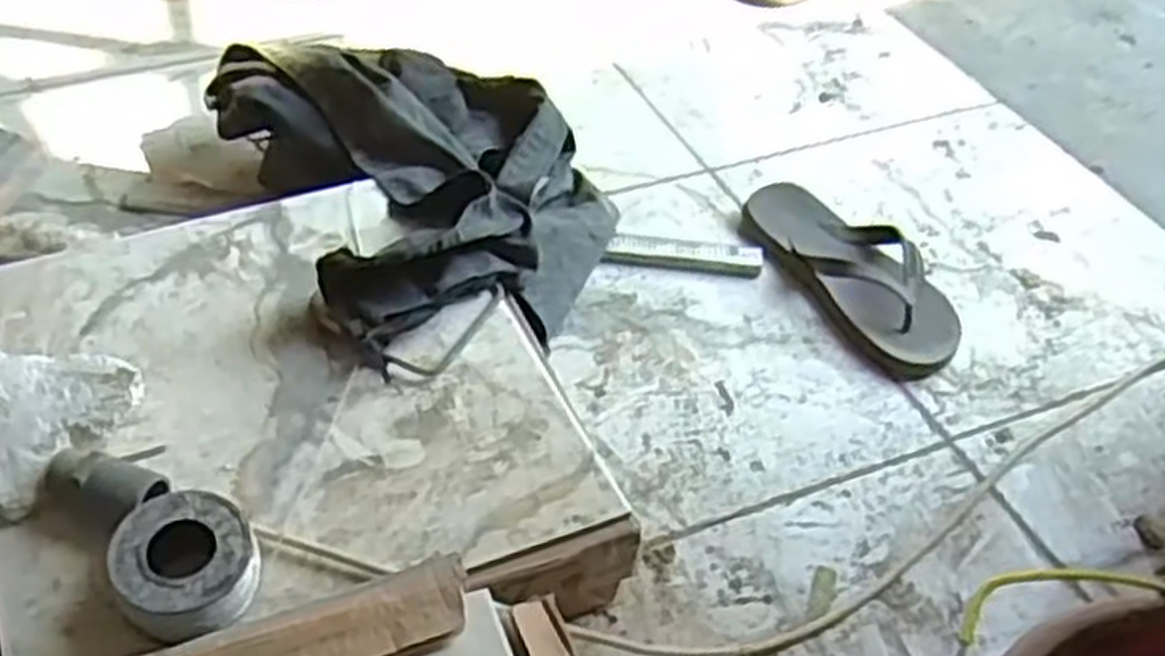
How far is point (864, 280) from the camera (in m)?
1.006
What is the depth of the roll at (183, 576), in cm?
64.4
